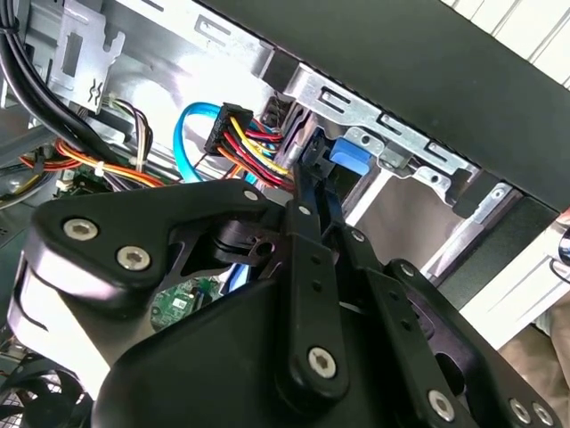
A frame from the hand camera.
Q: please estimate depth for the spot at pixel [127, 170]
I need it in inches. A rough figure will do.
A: Roughly 9 inches.
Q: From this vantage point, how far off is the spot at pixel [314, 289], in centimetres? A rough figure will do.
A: 8 centimetres, roughly.
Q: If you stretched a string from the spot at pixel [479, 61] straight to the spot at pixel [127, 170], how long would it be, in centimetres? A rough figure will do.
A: Somewhere around 19 centimetres.
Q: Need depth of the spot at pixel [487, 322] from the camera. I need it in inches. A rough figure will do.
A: The camera is 16 inches from the spot at pixel [487, 322].
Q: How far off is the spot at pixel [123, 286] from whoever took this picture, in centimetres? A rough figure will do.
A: I'd estimate 6 centimetres.
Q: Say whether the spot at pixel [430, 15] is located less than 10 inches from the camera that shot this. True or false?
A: true
